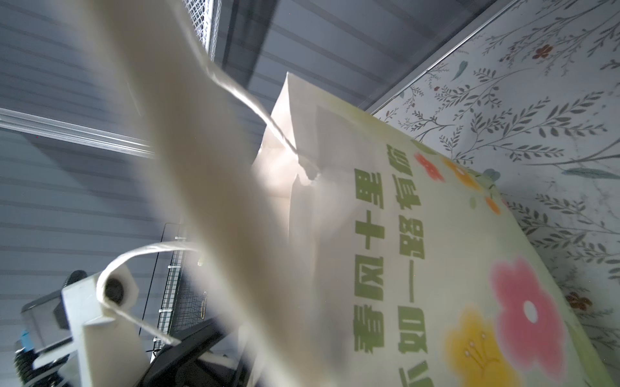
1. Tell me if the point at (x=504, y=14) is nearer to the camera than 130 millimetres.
no
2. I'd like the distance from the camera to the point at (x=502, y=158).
266 millimetres
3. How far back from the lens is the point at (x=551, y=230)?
220 millimetres
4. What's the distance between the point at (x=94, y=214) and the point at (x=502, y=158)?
988 millimetres
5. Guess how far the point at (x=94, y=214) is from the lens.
681 millimetres
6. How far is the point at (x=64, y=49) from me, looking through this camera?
432 millimetres
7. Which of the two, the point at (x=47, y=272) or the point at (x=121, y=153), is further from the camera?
the point at (x=121, y=153)
